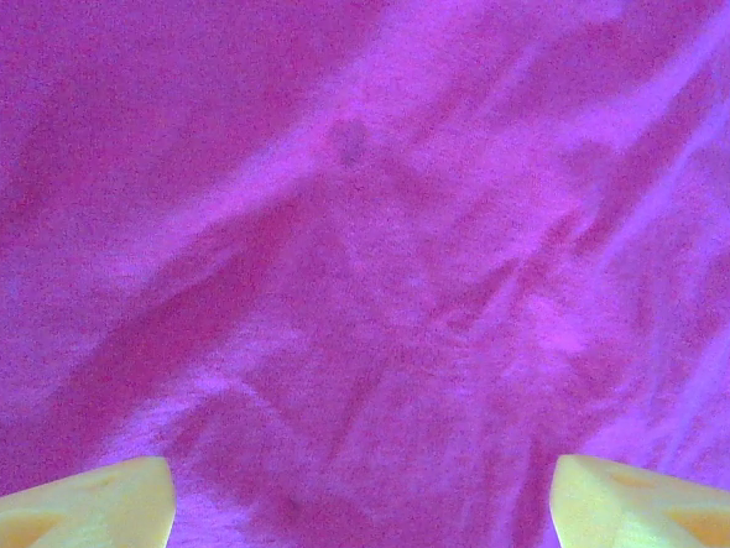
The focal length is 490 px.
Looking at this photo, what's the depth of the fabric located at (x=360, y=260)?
about 0.153 m
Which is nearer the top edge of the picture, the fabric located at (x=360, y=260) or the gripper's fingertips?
the fabric located at (x=360, y=260)
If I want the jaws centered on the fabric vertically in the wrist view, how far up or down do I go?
up: 0.016 m
